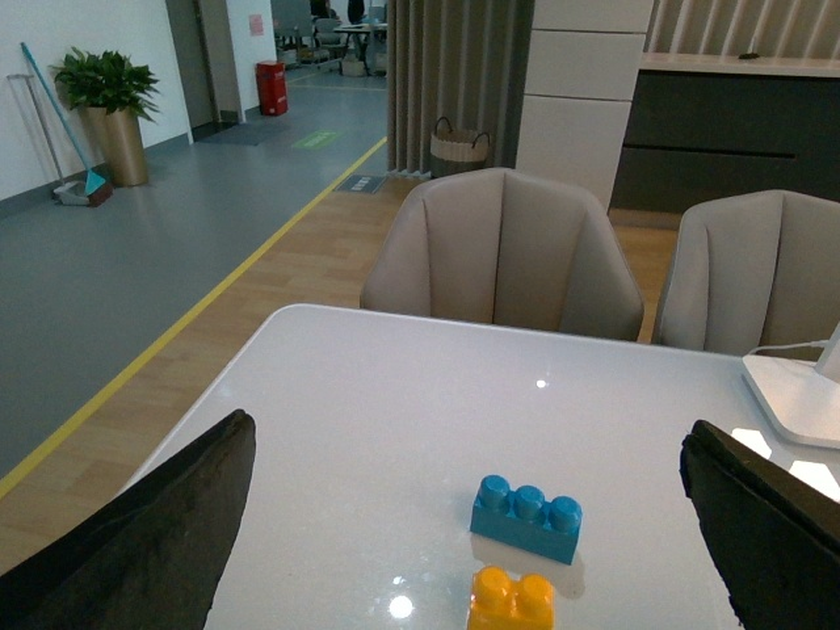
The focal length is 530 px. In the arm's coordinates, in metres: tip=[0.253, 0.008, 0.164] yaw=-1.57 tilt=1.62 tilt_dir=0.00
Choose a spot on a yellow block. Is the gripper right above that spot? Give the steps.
Yellow block: pixel (511, 599)
Where the gripper would land: below the picture
Offset right in the picture ≈ 0.066 m
Offset up in the picture ≈ 0.165 m
Picture right, in the arm's axes = (cos(yaw), sin(yaw)) = (cos(-1.57), sin(-1.57)) = (0.001, -1.000)
Picture up, in the arm's axes = (-sin(yaw), cos(yaw)) = (1.000, 0.001)
Move = offset right × picture right + offset up × picture up = 0.066 × (0.001, -1.000) + 0.165 × (1.000, 0.001) = (0.165, -0.066) m
New position = tip + move = (0.253, 0.008) + (0.165, -0.066) = (0.418, -0.058) m
Distance to move = √(0.165² + (-0.066)²) = 0.178 m
Lined up (within 0.02 m)? 0.178 ≥ 0.02, so no
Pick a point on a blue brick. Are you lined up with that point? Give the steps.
Blue brick: pixel (526, 519)
Where the gripper would land: below the picture
Offset right in the picture ≈ 0.092 m
Offset up in the picture ≈ 0.242 m
Picture right, in the arm's axes = (cos(yaw), sin(yaw)) = (cos(-1.57), sin(-1.57)) = (0.001, -1.000)
Picture up, in the arm's axes = (-sin(yaw), cos(yaw)) = (1.000, 0.001)
Move = offset right × picture right + offset up × picture up = 0.092 × (0.001, -1.000) + 0.242 × (1.000, 0.001) = (0.242, -0.092) m
New position = tip + move = (0.253, 0.008) + (0.242, -0.092) = (0.495, -0.084) m
Distance to move = √(0.242² + (-0.092)²) = 0.259 m
Lined up (within 0.02 m)? 0.259 ≥ 0.02, so no
